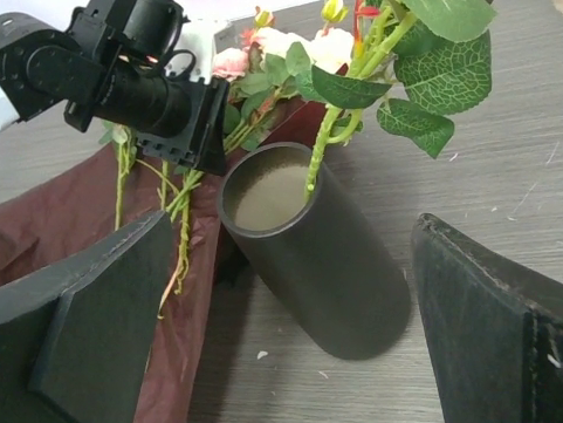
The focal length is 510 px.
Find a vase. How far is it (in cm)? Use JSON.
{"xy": [308, 241], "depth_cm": 29.8}
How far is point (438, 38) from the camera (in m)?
0.19
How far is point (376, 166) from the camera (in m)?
0.55
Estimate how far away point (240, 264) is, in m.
0.55
